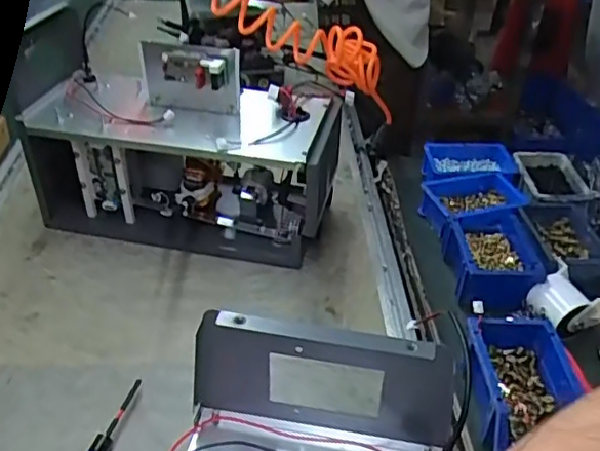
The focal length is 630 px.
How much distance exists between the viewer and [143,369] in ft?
2.552

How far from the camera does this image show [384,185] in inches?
44.35

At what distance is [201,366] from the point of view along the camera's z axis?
0.481 m

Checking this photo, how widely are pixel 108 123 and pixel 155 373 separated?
37.1 cm

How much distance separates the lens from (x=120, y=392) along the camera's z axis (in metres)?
0.751

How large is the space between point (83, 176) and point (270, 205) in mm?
298

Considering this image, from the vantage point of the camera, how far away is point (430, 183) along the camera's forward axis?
1.031 meters

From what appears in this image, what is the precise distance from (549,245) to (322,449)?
1.953 feet

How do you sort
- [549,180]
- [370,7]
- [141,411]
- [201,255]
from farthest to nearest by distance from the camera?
[370,7] > [549,180] > [201,255] > [141,411]

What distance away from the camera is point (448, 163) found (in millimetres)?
1131

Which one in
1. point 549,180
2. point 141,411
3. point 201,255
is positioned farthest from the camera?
point 549,180

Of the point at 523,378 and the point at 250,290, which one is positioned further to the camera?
the point at 250,290

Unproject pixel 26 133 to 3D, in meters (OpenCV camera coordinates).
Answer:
(-0.403, -0.136, 0.922)

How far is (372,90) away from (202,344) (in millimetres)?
677

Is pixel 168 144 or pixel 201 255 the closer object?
pixel 168 144

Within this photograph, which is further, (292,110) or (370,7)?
(370,7)

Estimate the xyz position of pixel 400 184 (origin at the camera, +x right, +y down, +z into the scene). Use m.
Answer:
(0.177, -0.072, 1.100)

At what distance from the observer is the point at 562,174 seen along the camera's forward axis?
1.088 meters

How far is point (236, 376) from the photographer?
18.98 inches

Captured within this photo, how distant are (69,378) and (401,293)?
46.7 cm

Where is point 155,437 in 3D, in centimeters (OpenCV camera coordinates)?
(-16.0, 23.3, 69.1)

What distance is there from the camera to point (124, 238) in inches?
39.44

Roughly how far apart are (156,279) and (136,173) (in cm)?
21.4
